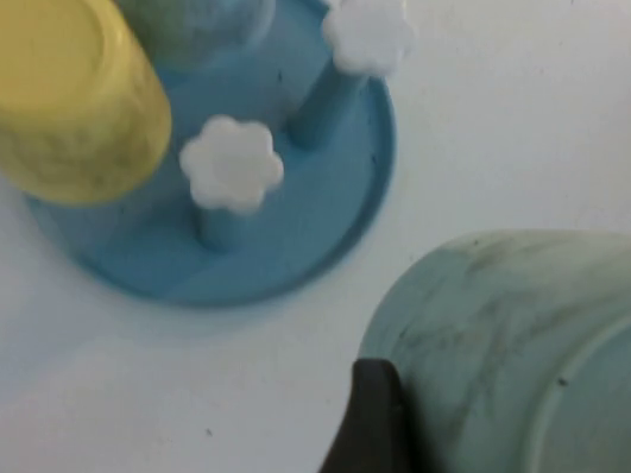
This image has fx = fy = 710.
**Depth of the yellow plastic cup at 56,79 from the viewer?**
~21.6 centimetres.

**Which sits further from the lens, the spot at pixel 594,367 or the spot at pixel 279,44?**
The spot at pixel 279,44.

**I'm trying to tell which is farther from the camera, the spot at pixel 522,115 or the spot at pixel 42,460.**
The spot at pixel 522,115.

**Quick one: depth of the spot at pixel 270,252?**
~36.3 centimetres.

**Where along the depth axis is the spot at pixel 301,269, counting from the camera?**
~36.5 centimetres.

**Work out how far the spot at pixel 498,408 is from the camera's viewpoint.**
~8.3 centimetres.

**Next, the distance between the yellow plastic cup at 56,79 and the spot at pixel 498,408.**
~18.0 centimetres.

